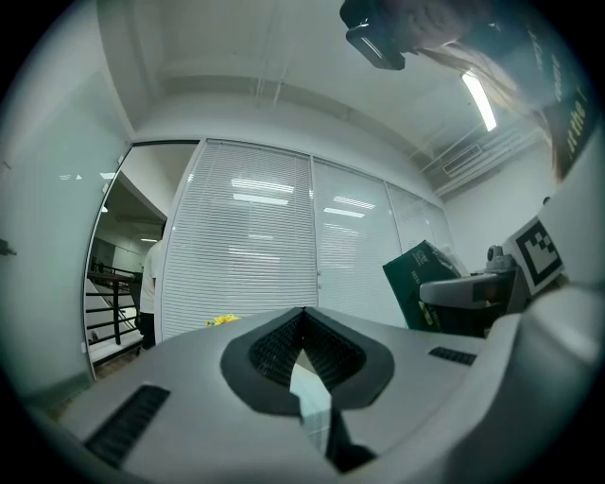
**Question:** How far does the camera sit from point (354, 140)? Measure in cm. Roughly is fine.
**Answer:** Point (354, 140) sits about 185 cm away.

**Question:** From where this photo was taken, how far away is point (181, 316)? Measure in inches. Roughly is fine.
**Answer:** Depth: 26 in.

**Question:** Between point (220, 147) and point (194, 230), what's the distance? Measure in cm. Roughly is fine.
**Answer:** Approximately 85 cm.

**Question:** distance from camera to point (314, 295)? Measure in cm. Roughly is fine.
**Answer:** Somewhere near 100 cm.

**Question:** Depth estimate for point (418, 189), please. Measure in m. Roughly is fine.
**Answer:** Its depth is about 2.15 m.

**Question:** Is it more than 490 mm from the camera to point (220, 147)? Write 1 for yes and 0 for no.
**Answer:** 1

